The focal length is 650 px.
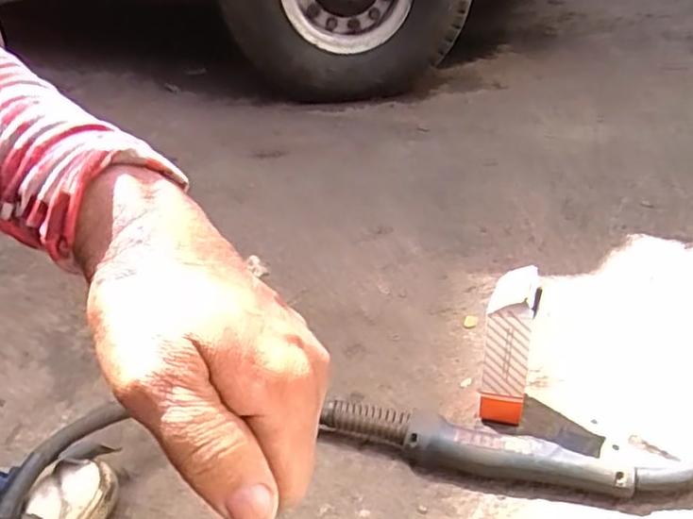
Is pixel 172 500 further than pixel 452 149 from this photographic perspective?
No

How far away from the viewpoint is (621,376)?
0.64 meters

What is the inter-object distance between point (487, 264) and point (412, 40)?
0.69 metres

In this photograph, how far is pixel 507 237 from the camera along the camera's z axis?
88.2 centimetres

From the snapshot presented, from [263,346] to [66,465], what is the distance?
398 mm

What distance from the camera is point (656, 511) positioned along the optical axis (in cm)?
51.8

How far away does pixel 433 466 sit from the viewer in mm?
557

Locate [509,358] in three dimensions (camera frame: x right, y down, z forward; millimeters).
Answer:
(140, 85, 562)

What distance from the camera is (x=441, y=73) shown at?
1.57 meters

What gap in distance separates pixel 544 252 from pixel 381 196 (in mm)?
268

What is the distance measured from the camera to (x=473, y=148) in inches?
46.04

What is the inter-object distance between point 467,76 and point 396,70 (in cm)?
21.4

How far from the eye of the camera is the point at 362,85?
1.36 metres

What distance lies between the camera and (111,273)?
0.23 metres

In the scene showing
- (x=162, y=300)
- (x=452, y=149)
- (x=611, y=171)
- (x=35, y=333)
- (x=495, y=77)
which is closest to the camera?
(x=162, y=300)

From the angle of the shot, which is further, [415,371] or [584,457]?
[415,371]

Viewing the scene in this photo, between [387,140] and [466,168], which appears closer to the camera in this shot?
[466,168]

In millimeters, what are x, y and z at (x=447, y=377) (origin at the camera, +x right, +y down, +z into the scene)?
(102, 120, 662)

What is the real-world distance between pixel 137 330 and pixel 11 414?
53.3 cm

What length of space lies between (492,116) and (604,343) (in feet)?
2.44

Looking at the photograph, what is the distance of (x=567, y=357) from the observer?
0.67m

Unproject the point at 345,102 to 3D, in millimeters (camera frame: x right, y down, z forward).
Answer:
(-3, -339, 1410)

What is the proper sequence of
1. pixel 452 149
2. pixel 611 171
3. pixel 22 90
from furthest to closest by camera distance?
pixel 452 149, pixel 611 171, pixel 22 90
